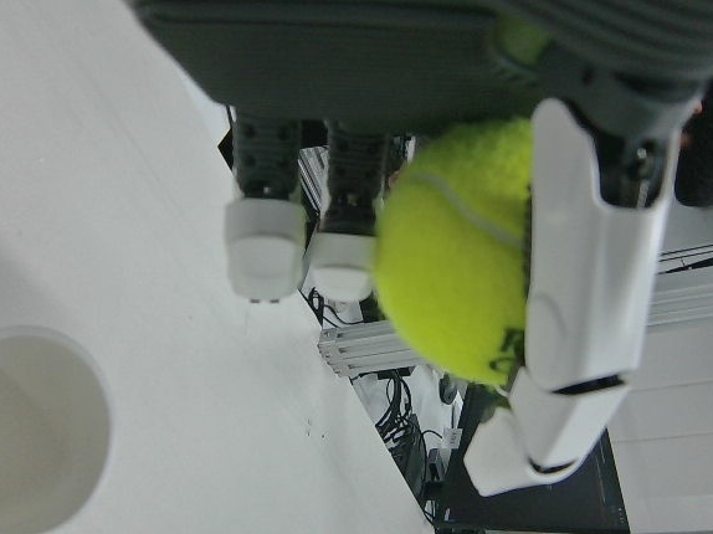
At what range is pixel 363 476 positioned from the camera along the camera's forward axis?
0.753 meters

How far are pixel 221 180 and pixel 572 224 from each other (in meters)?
0.542

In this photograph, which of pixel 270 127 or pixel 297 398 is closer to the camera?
pixel 270 127

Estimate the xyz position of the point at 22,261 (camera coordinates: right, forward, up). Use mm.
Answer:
(-207, 361, 3)

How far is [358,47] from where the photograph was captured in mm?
85

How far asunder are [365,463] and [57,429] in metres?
0.562

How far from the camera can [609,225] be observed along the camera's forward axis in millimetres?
76

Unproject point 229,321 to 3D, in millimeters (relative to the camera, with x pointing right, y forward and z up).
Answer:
(-122, 552, -52)

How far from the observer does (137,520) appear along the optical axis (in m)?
0.401

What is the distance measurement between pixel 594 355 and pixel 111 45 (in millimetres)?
498

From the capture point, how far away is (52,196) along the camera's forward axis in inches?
15.53

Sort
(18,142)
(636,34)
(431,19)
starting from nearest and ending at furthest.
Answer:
(636,34), (431,19), (18,142)

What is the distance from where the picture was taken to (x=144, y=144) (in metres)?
0.491

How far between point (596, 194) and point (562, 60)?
1.8 centimetres

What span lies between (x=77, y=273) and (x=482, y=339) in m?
0.361

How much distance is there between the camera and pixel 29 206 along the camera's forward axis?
0.375m

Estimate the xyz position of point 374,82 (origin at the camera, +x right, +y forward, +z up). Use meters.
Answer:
(0.003, 0.094, 0.030)

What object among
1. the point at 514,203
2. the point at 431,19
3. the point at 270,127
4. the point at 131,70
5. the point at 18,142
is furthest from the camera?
the point at 131,70

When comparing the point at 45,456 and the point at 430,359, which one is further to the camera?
the point at 45,456

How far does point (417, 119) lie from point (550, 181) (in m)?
0.035

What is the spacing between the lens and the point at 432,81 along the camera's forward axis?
0.094 metres

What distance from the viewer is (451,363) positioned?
0.115 metres

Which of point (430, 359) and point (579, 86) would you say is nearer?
point (579, 86)
